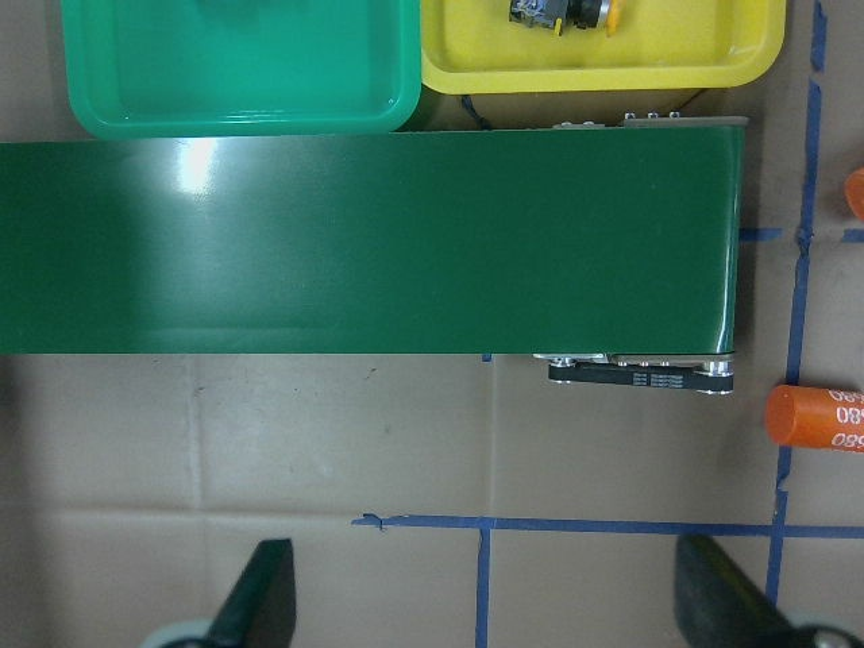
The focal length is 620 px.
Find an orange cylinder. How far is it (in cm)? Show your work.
Location: (805, 417)
Endpoints: (813, 448), (818, 388)
Apparent size = √((818 - 813)² + (448 - 388)²) = 60 px
True size ≈ 4.4 cm
Distance = focal length · true size / apparent size = 620 · 4.4 / 60 = 45.5 cm
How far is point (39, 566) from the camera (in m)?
0.55
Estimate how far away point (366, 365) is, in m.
0.51
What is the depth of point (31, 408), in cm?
53.0
